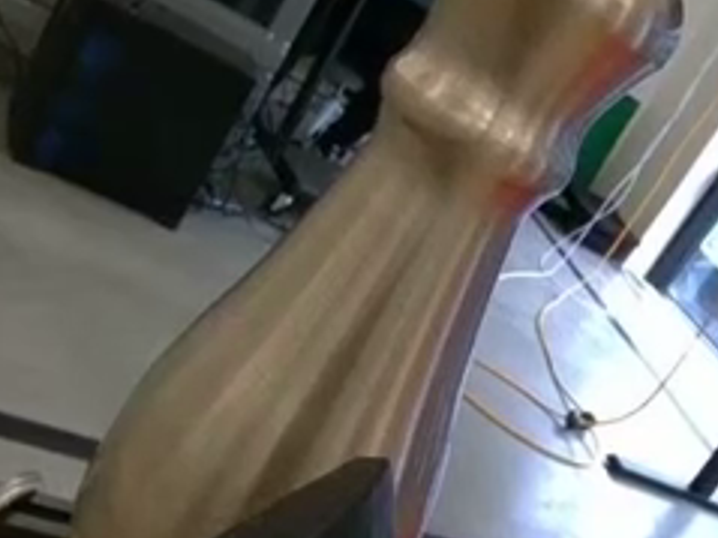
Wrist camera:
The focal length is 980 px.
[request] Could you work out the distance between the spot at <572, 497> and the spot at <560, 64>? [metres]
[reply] It comes to 2.58 m.
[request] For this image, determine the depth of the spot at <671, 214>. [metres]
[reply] I'd estimate 4.99 m.
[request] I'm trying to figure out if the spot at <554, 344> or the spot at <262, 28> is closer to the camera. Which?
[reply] The spot at <262, 28>, I think.
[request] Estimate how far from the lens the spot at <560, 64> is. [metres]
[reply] Depth: 0.15 m.
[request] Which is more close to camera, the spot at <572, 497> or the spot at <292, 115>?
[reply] That's the spot at <572, 497>.
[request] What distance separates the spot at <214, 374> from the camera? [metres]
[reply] It's 0.17 m away.
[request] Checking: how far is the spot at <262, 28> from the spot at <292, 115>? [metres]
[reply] 0.55 m
